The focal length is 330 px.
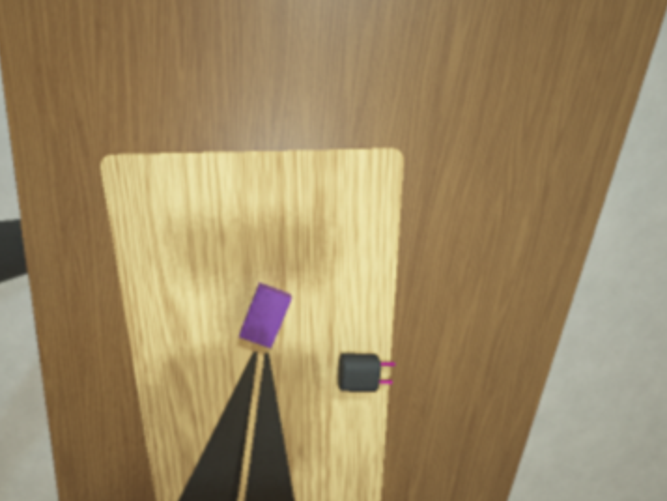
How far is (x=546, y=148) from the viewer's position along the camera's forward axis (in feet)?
1.04

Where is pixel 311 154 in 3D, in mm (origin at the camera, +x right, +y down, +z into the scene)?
(-23, -76, 279)

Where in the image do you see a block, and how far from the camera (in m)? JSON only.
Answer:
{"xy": [266, 314], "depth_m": 0.277}

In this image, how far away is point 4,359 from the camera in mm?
948

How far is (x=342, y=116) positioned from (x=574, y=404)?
1596mm

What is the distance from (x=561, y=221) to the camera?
33.3 centimetres

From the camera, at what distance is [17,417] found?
0.98 metres

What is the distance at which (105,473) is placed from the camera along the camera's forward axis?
0.29 meters

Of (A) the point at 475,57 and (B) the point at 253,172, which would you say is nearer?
(B) the point at 253,172

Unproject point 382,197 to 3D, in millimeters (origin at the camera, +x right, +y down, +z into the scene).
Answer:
(36, -43, 296)

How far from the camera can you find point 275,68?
0.27 metres

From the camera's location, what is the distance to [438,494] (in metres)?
0.37

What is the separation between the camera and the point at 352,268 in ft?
0.99

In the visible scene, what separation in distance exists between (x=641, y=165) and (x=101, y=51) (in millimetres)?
1513

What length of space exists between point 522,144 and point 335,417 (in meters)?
0.30

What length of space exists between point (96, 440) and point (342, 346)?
26.9 centimetres

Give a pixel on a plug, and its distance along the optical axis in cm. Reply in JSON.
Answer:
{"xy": [361, 372], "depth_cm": 29.3}
